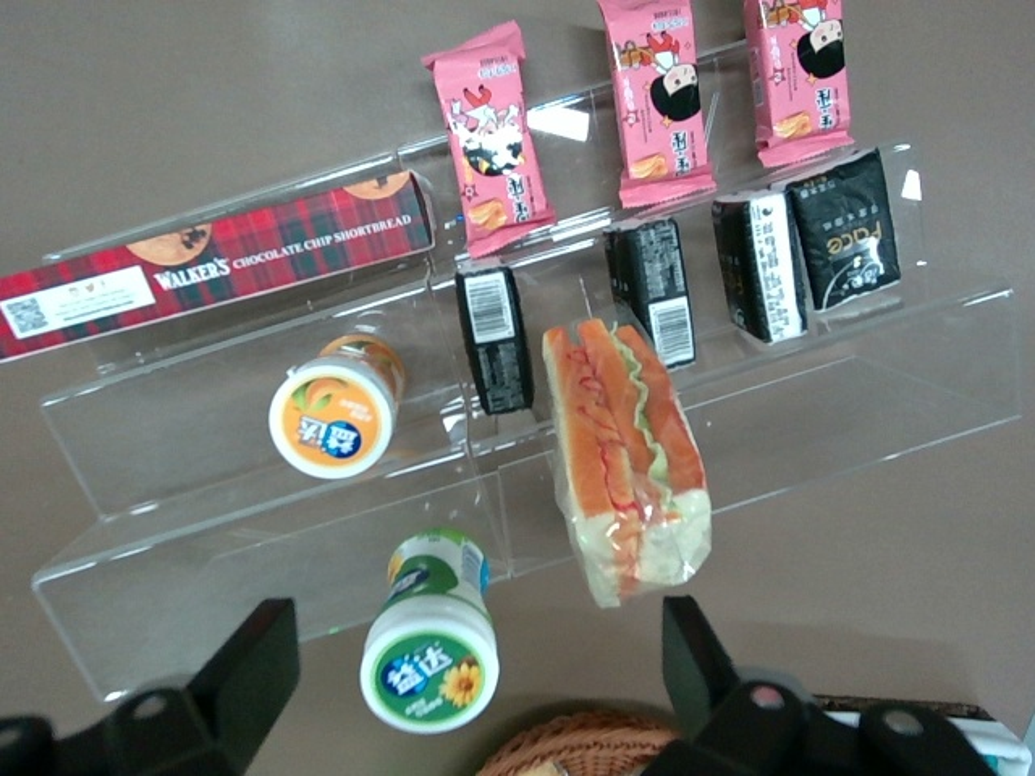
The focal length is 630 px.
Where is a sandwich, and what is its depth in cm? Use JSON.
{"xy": [623, 459], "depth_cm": 22.9}
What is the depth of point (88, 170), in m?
0.403
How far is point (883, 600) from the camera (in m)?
0.533
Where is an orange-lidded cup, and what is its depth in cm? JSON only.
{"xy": [335, 417], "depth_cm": 28.0}
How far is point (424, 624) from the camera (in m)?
0.245
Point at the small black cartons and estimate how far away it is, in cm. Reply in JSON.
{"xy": [655, 290], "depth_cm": 30.6}
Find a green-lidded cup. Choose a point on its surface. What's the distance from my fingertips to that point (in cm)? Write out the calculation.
Where the fingertips would meet: pixel (485, 603), depth ≈ 15.5 cm
Green-lidded cup: pixel (430, 653), depth ≈ 24.5 cm
Ahead = object depth - fingertip depth = 24.5 - 15.5 = 9.0 cm
Right of the fingertips ≈ -2.7 cm
Down from the fingertips ≈ 5.1 cm
Distance = √(ahead² + right² + down²) = √(9.0² + (-2.7)² + 5.1²) = 10.7 cm
